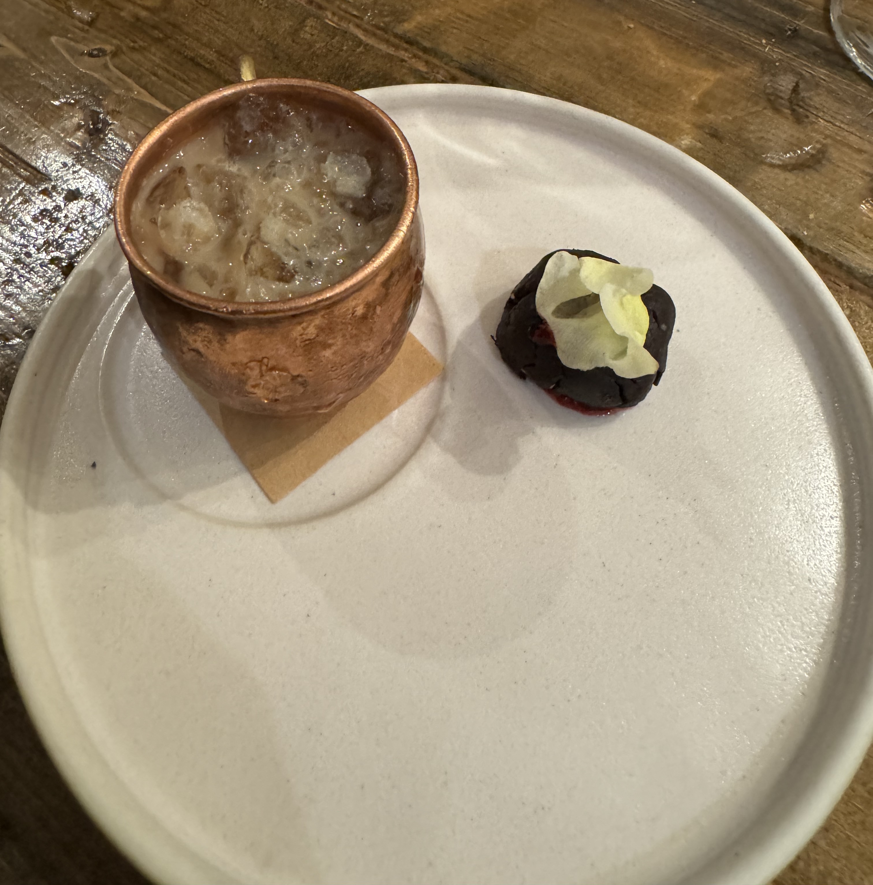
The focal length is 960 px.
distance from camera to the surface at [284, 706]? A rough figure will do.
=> 192 millimeters
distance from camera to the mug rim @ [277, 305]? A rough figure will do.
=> 173 millimeters
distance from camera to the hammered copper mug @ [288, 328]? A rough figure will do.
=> 178 millimeters
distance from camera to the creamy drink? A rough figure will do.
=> 197 millimeters
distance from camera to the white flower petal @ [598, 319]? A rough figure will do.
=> 210 millimeters
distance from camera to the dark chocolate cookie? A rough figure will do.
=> 219 millimeters
